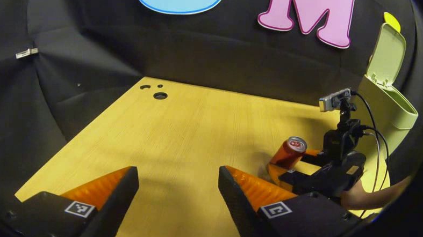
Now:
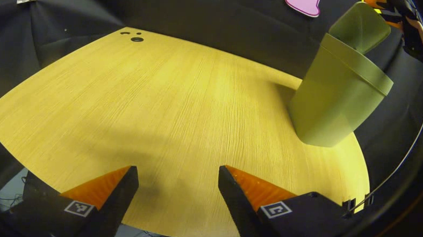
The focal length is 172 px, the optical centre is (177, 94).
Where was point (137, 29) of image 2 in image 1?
[157, 79]
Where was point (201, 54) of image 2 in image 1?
[233, 105]
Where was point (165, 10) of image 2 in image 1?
[188, 59]
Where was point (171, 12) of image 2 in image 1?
[195, 60]
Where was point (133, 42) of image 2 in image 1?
[157, 99]
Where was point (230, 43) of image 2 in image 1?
[261, 88]
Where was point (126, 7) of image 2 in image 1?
[140, 56]
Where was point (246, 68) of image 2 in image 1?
[280, 114]
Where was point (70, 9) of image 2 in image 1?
[79, 62]
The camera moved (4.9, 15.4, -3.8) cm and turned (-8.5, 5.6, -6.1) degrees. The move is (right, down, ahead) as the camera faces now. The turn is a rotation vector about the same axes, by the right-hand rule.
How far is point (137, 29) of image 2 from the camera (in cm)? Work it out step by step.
Match in image 1: (157, 79)
Lens distortion: too large to triangulate
Depth by eye ~ 74.7 cm
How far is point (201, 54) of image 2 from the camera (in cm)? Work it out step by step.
Match in image 1: (233, 105)
Lens distortion: too large to triangulate
Depth by eye ~ 66.5 cm
